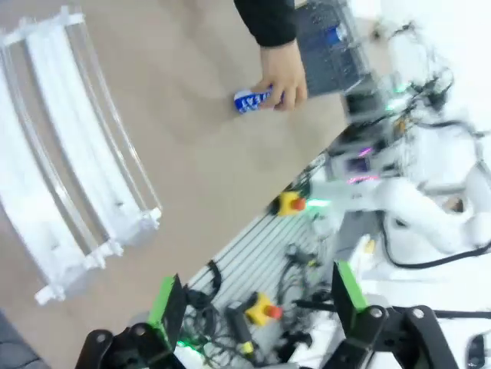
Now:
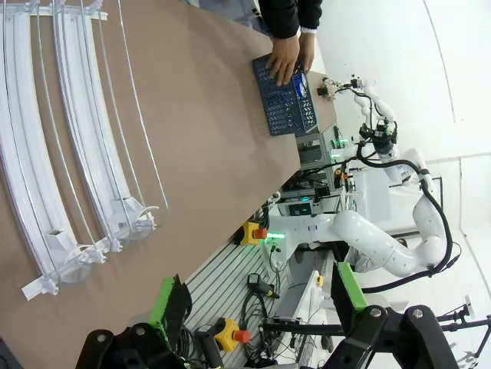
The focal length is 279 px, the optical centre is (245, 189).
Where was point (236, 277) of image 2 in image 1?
[274, 248]
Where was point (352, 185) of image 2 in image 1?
[412, 137]
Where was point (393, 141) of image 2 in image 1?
[443, 100]
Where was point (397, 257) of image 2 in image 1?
[442, 233]
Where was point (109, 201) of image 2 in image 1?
[107, 206]
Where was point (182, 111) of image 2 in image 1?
[188, 93]
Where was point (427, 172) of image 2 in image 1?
[481, 135]
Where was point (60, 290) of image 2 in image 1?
[68, 294]
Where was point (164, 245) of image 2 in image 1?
[175, 237]
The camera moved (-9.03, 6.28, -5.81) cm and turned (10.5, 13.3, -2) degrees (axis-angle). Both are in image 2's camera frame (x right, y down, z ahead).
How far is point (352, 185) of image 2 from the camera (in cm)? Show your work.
Match in image 1: (412, 137)
Lens distortion: too large to triangulate
Estimated depth ≈ 280.3 cm
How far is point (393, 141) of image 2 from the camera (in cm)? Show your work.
Match in image 1: (443, 100)
Lens distortion: too large to triangulate
Estimated depth ≈ 96.1 cm
